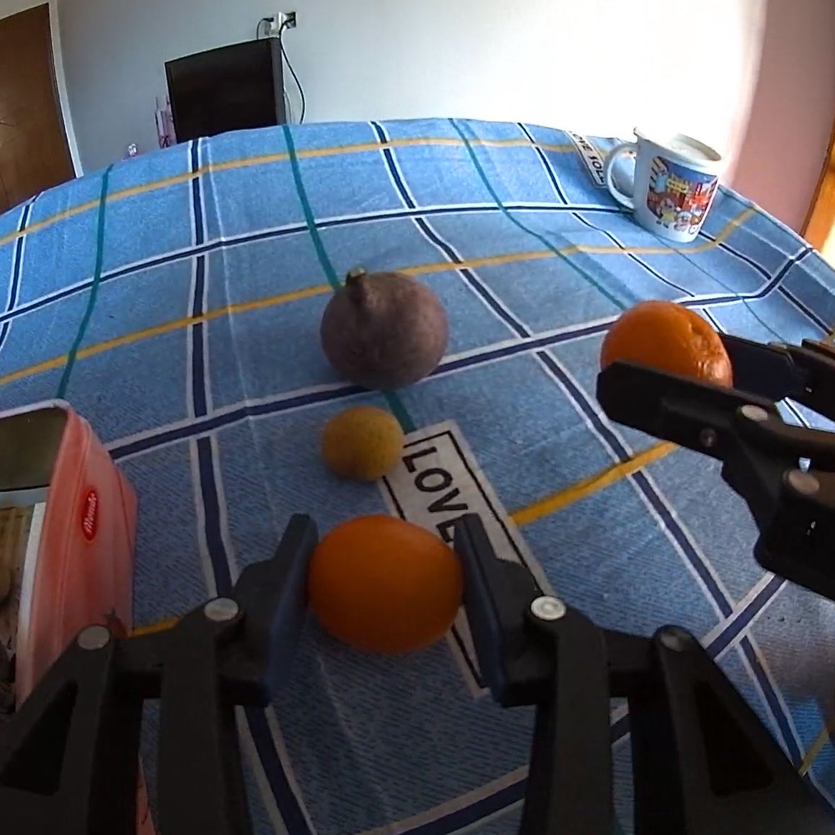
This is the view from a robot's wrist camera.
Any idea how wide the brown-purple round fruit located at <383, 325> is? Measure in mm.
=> About 48 millimetres, judging by the image.
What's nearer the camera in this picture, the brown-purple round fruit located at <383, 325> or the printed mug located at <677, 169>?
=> The closer one is the brown-purple round fruit.
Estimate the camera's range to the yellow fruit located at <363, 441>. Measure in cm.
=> Roughly 14.0 centimetres from the viewpoint.
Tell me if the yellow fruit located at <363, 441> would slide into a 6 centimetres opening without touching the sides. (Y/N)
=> Y
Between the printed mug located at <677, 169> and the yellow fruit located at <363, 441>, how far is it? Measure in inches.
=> Roughly 14.5 inches in a straight line.
